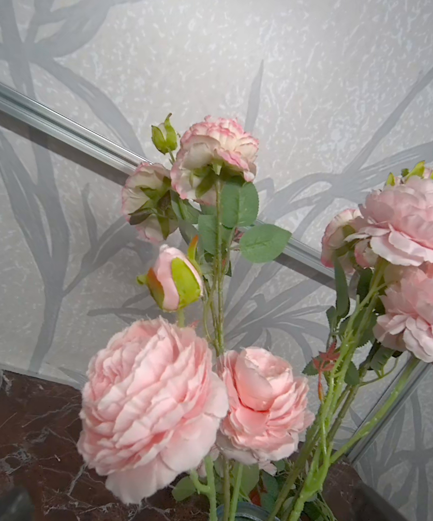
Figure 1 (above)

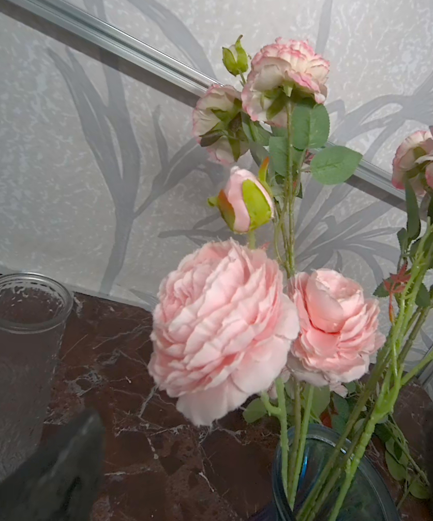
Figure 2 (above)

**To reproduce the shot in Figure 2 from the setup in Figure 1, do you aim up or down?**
down

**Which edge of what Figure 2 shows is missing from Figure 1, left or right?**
left

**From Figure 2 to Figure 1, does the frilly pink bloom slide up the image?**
no

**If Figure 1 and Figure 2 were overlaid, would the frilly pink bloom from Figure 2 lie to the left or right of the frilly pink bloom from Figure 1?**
right

